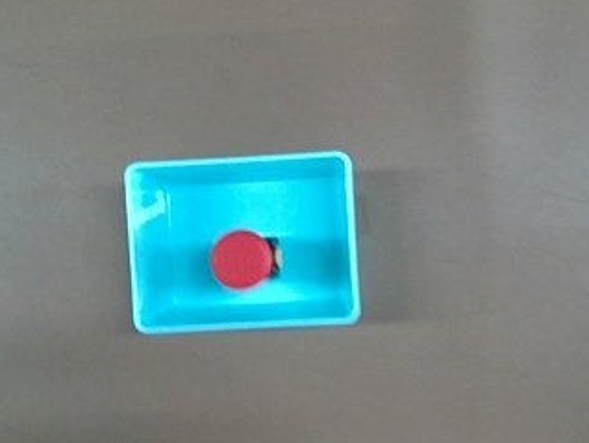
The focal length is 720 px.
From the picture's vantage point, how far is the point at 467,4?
1.714ft

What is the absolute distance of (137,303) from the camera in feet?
1.502

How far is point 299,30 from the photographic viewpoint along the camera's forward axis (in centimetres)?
53.0

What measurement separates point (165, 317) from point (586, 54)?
351 millimetres

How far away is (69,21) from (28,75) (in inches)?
1.95

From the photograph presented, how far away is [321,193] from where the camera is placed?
0.526 meters

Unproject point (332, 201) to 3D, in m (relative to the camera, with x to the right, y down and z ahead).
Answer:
(0.028, -0.014, 0.525)

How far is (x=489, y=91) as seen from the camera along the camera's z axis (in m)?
0.520

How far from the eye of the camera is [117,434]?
0.530m

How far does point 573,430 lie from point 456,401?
3.47 inches

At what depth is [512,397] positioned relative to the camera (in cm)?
51.1

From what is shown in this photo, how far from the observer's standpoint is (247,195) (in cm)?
53.2

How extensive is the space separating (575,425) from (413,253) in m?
0.173

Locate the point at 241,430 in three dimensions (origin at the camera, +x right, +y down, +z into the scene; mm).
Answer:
(-39, 155, 524)

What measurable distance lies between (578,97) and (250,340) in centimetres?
29.6

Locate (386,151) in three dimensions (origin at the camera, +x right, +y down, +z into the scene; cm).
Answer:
(6.7, -5.1, 52.4)

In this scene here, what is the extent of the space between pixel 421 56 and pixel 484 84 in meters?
0.050

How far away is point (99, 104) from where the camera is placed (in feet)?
1.768
